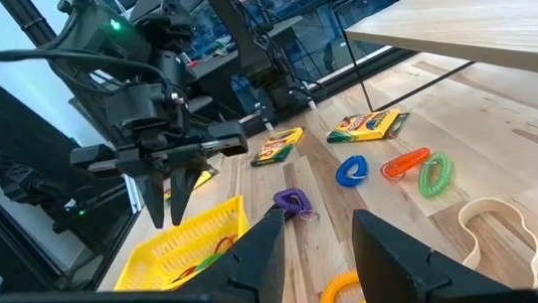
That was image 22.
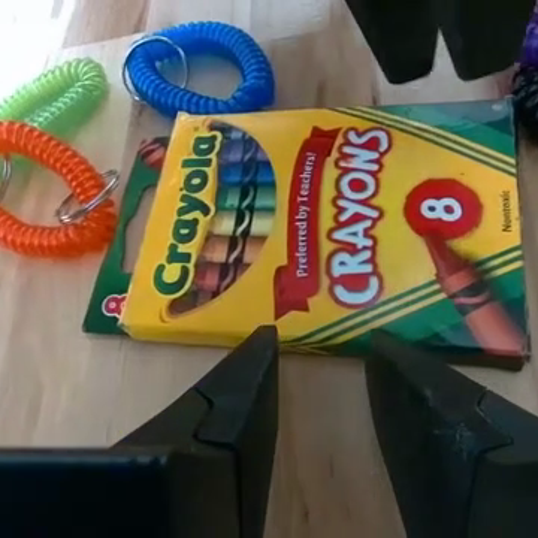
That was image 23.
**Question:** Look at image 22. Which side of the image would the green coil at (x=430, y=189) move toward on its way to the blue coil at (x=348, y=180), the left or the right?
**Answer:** left

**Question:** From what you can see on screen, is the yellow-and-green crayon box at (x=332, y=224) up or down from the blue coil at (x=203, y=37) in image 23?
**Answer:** down

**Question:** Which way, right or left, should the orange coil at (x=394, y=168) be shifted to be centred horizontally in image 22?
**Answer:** left

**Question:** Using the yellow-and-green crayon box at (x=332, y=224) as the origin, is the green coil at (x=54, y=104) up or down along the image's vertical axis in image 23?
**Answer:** up

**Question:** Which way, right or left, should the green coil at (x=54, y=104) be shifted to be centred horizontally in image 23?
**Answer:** right

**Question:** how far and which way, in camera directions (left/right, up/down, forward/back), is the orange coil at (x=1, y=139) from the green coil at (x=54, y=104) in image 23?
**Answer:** left 0.008 metres, down 0.020 metres and back 0.022 metres

